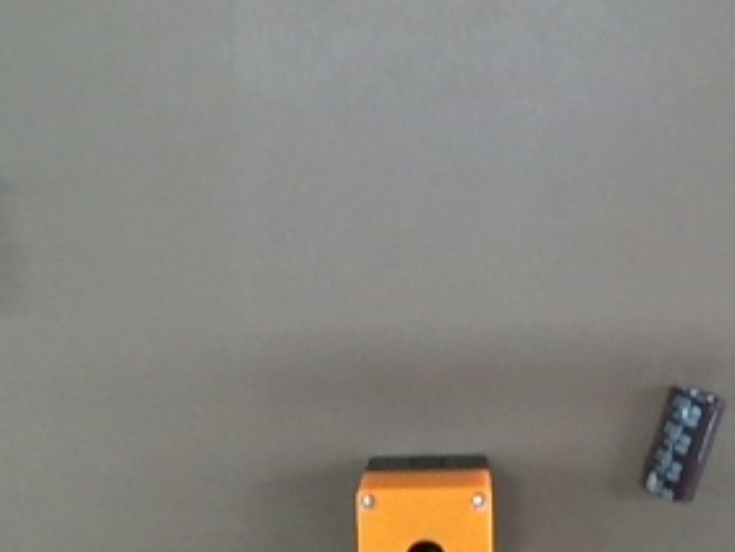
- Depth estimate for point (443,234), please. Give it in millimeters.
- 586 millimeters
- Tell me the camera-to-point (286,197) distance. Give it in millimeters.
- 592 millimeters
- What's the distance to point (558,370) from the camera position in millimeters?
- 590 millimeters
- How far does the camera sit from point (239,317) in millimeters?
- 604 millimeters
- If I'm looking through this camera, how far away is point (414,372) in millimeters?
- 598 millimeters
